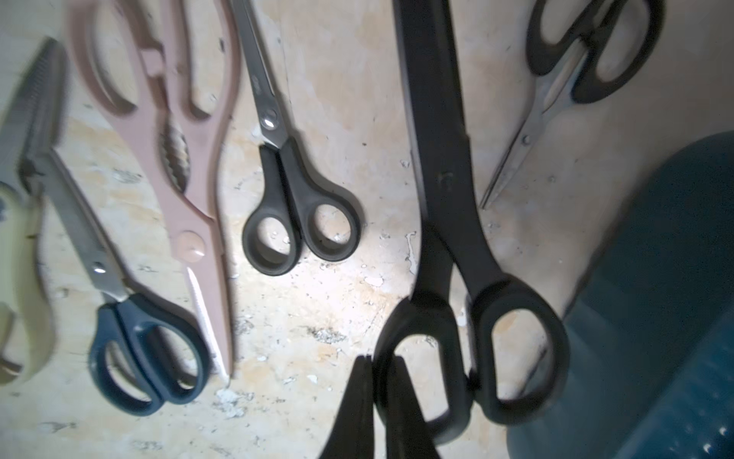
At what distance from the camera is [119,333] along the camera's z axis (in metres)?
0.151

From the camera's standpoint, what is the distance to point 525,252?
15.0 cm

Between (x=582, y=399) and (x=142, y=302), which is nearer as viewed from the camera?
(x=582, y=399)

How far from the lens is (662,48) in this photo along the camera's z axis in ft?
0.416

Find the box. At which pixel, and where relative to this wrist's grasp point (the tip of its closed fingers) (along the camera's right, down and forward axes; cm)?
(655, 317), offset (11.0, -1.6, 0.7)

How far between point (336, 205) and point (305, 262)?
0.039 m

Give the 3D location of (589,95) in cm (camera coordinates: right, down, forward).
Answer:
(10.8, -6.1, 13.0)

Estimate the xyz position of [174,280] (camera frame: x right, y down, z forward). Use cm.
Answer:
(-12.1, 3.1, 15.4)

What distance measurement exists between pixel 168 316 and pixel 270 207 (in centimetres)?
9.3

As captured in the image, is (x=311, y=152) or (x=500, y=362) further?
(x=500, y=362)

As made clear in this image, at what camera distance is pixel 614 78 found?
5.11 inches

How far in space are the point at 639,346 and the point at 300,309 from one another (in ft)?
0.528

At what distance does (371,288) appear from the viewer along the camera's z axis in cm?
15.5

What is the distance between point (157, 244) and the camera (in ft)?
0.490

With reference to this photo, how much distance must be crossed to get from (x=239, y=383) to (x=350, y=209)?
0.437 feet

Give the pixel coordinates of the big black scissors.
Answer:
[450, 198]

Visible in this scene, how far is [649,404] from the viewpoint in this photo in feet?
0.305

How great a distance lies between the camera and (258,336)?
162mm

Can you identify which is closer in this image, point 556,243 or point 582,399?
point 582,399
